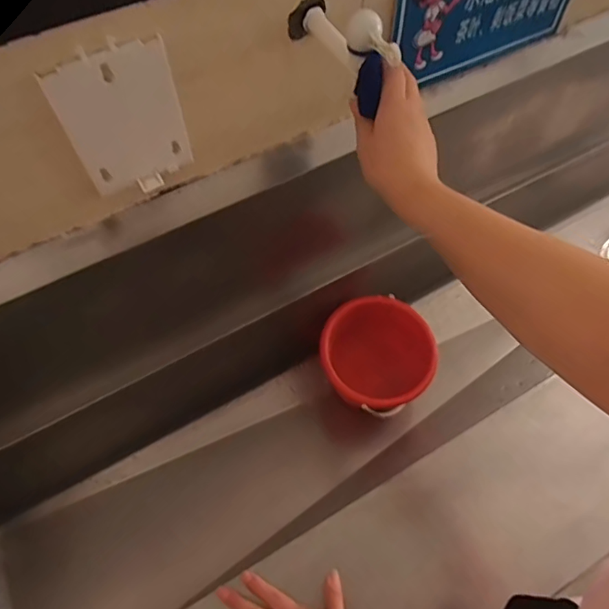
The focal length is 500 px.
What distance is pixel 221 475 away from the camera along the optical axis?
1027mm

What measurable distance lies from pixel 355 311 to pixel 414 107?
425 millimetres

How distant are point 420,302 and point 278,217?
1.262 ft

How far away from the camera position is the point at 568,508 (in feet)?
2.057

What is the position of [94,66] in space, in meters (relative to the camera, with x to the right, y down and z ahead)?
(-0.184, -0.208, 0.438)

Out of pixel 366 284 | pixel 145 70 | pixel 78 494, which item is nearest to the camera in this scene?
pixel 145 70

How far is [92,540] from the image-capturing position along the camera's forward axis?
81.4cm

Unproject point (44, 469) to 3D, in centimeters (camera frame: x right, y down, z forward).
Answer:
(-46.7, 29.6, 89.8)

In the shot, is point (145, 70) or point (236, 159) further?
point (236, 159)

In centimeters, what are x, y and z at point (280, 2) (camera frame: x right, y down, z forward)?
(-2.3, -29.8, 49.3)

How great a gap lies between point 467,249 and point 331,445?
0.828 meters

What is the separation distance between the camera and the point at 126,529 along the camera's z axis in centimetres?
86.1

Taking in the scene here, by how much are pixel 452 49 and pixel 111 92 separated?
0.440 metres

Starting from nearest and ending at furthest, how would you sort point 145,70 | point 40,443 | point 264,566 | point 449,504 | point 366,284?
point 145,70, point 264,566, point 449,504, point 40,443, point 366,284

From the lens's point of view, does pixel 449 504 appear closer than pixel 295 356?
Yes

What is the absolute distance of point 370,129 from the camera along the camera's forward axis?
0.449 metres

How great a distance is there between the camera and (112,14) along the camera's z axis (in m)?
0.421

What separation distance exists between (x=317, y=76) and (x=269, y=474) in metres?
0.802

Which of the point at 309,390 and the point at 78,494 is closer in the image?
the point at 78,494

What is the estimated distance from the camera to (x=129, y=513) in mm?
879

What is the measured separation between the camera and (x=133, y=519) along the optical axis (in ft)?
2.882

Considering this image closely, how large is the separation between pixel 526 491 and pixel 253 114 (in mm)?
578

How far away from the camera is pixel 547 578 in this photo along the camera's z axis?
0.607 m
